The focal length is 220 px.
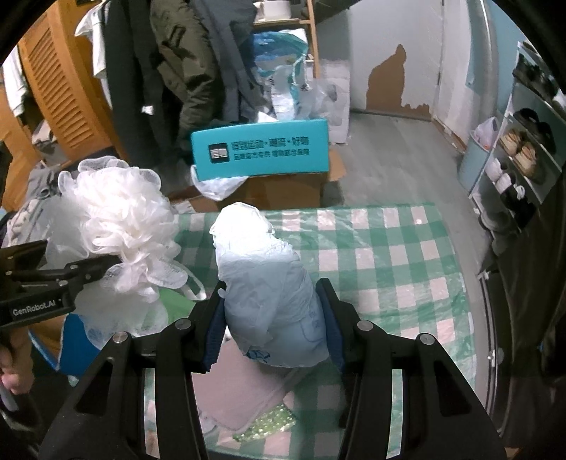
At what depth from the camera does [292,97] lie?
1.543 ft

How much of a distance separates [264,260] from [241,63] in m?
0.471

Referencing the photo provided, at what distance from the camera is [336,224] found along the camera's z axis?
1.181 ft

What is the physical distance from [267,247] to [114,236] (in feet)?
0.370

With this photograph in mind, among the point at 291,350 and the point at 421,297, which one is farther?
the point at 421,297

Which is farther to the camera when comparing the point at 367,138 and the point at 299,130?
the point at 367,138

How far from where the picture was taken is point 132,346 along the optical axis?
62 mm

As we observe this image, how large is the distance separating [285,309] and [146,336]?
66 millimetres

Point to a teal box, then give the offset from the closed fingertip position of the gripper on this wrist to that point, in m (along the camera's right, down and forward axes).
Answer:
[262, 149], offset (-0.030, -0.230, 0.377)

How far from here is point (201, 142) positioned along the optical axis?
0.503m

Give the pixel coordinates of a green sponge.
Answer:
(265,425)

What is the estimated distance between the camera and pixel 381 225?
345 millimetres

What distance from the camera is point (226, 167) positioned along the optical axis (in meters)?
0.537

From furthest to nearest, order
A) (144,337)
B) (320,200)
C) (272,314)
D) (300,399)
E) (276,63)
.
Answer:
1. (320,200)
2. (276,63)
3. (300,399)
4. (272,314)
5. (144,337)

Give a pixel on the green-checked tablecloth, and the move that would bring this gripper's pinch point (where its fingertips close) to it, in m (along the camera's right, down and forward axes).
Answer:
(389, 255), offset (0.187, 0.007, 0.190)

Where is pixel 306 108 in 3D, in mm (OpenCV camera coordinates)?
(80, -300, 483)

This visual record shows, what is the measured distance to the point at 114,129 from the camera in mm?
630

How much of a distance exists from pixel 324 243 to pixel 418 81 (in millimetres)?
1590

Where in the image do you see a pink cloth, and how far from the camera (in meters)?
(244, 386), 0.236 meters

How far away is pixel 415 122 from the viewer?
1.245 meters

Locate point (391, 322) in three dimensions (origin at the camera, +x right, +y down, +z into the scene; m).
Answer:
(0.168, 0.135, 0.261)
